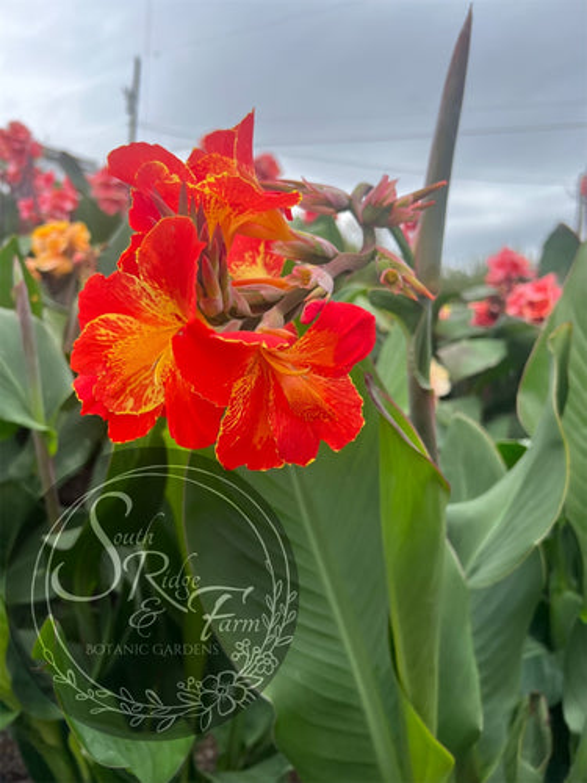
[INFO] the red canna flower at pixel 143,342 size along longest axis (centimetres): 11
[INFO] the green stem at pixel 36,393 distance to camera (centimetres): 89
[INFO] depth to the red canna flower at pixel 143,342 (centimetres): 57
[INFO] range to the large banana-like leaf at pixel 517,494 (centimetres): 82
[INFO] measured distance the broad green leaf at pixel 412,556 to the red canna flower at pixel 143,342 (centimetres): 24
